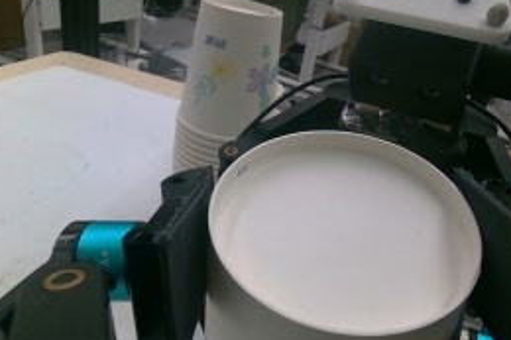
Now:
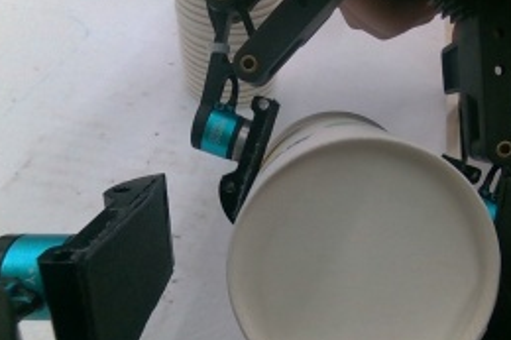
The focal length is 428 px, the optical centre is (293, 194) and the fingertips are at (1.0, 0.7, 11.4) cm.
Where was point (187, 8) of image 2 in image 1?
[185, 158]
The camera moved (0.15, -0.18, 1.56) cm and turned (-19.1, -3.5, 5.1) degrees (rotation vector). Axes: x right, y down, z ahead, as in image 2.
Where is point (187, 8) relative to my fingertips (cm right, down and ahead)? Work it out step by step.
Match in image 1: (185, 158)
Lens distortion: small
Corrected for the turn = (185, 158) rotated by (19.1, 3.5, -5.1) degrees = (195, 16)
Disparity in x = 195 − 187 = 8 px, too small to triangulate
Estimated depth ≈ 26.6 cm
Right of the camera = (x − centre x) × depth ÷ focal length = (187 − 293) × 26.6 ÷ 428 = -6.6 cm
Down from the camera = (y − centre y) × depth ÷ focal length = (8 − 194) × 26.6 ÷ 428 = -11.6 cm
Offset = (right, down, depth) − fingertips = (-6.6, -11.6, 26.6) − (1.0, 0.7, 11.4) = (-7.6, -12.3, 15.2) cm
Between the fingers? no
